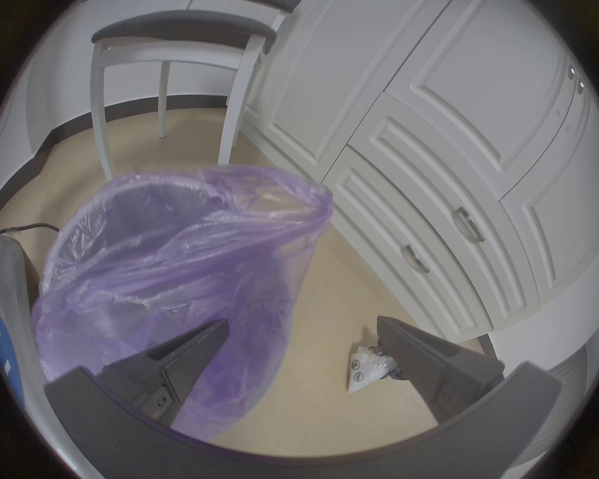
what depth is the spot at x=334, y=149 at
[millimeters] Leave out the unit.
470

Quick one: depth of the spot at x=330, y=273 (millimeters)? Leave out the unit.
476

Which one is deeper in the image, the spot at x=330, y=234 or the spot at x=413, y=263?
spot at x=330, y=234

